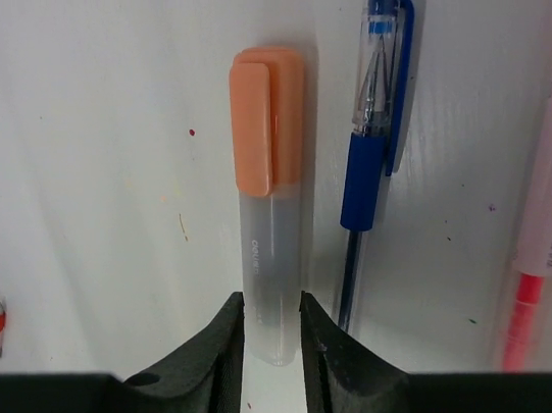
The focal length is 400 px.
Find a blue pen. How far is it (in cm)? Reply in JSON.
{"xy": [387, 26], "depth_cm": 10.2}
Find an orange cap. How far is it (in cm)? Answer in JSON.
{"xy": [266, 75], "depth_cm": 11.5}
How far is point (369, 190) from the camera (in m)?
0.120
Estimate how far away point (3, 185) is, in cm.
28.0
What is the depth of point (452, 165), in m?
0.111
